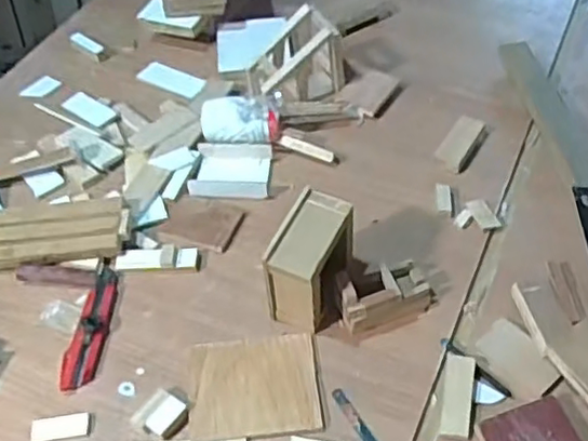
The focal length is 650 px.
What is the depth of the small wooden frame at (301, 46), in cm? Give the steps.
Endpoints: (246, 73), (345, 73)
Real span ~ 14.3 cm
Apparent span = 345 - 246 = 99 px
Depth = focal length * real span / apparent span = 650 * 14.3 / 99 = 93.9 cm
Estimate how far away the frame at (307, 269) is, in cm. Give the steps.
Endpoints: (325, 194), (290, 327)
Real span ~ 15.2 cm
Apparent span = sqrt((325 - 290)**2 + (327 - 194)**2) = 138 px
Depth = focal length * real span / apparent span = 650 * 15.2 / 138 = 71.6 cm
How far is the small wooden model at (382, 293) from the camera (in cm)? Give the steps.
Endpoints: (341, 322), (433, 288)
Real span ~ 11.2 cm
Apparent span = sqrt((433 - 341)**2 + (322 - 288)**2) = 98 px
Depth = focal length * real span / apparent span = 650 * 11.2 / 98 = 74.3 cm
